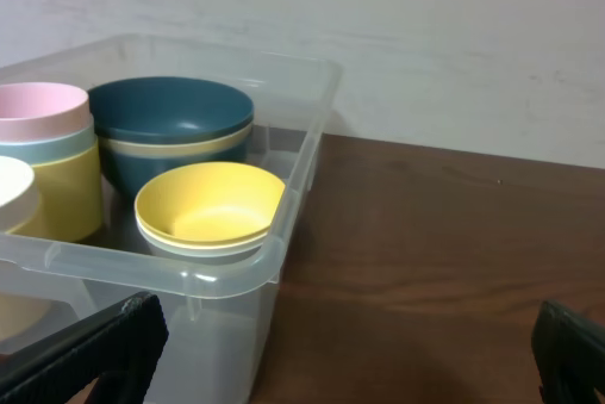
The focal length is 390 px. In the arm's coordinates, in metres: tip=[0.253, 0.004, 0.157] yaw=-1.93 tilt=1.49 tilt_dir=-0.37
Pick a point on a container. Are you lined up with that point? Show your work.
Container: pixel (218, 297)
Going straight down, the gripper lands: below the image
Error right in the image ≈ -0.048 m
Error up in the image ≈ 0.052 m
Image right, in the arm's axes = (cos(yaw), sin(yaw)) = (cos(-1.93), sin(-1.93)) = (-0.352, -0.936)
Image up, in the arm's axes = (-sin(yaw), cos(yaw)) = (0.936, -0.352)
Move = error right * image right + error up * image up = -0.048 * (-0.352, -0.936) + 0.052 * (0.936, -0.352) = (0.066, 0.027) m
Target = tip + move = (0.253, 0.004) + (0.066, 0.027) = (0.319, 0.031) m
Distance to move = sqrt(0.066^2 + 0.027^2) = 0.071 m
Lined up (within 0.02 m)? 0.071 >= 0.02, so no
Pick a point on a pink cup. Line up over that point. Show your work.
Pink cup: pixel (17, 119)
Going straight down, the gripper lands: below the image
Error right in the image ≈ -0.211 m
Error up in the image ≈ 0.171 m
Image right, in the arm's axes = (cos(yaw), sin(yaw)) = (cos(-1.93), sin(-1.93)) = (-0.352, -0.936)
Image up, in the arm's axes = (-sin(yaw), cos(yaw)) = (0.936, -0.352)
Move = error right * image right + error up * image up = -0.211 * (-0.352, -0.936) + 0.171 * (0.936, -0.352) = (0.234, 0.137) m
Target = tip + move = (0.253, 0.004) + (0.234, 0.137) = (0.487, 0.141) m
Distance to move = sqrt(0.234^2 + 0.137^2) = 0.271 m
Lined up before the move (within 0.02 m)? 0.271 >= 0.02, so no
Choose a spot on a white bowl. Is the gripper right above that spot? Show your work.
White bowl: pixel (1, 188)
Going straight down, the gripper lands: below the image
Error right in the image ≈ -0.200 m
Error up in the image ≈ 0.132 m
Image right, in the arm's axes = (cos(yaw), sin(yaw)) = (cos(-1.93), sin(-1.93)) = (-0.352, -0.936)
Image up, in the arm's axes = (-sin(yaw), cos(yaw)) = (0.936, -0.352)
Move = error right * image right + error up * image up = -0.200 * (-0.352, -0.936) + 0.132 * (0.936, -0.352) = (0.194, 0.141) m
Target = tip + move = (0.253, 0.004) + (0.194, 0.141) = (0.447, 0.145) m
Distance to move = sqrt(0.194^2 + 0.141^2) = 0.240 m
Lined up (within 0.02 m)? 0.240 >= 0.02, so no
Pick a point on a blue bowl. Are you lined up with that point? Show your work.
Blue bowl: pixel (160, 110)
Going straight down, the gripper lands: below the image
Error right in the image ≈ -0.209 m
Error up in the image ≈ 0.370 m
Image right, in the arm's axes = (cos(yaw), sin(yaw)) = (cos(-1.93), sin(-1.93)) = (-0.352, -0.936)
Image up, in the arm's axes = (-sin(yaw), cos(yaw)) = (0.936, -0.352)
Move = error right * image right + error up * image up = -0.209 * (-0.352, -0.936) + 0.370 * (0.936, -0.352) = (0.420, 0.065) m
Target = tip + move = (0.253, 0.004) + (0.420, 0.065) = (0.673, 0.069) m
Distance to move = sqrt(0.420^2 + 0.065^2) = 0.425 m
Lined up (within 0.02 m)? 0.425 >= 0.02, so no
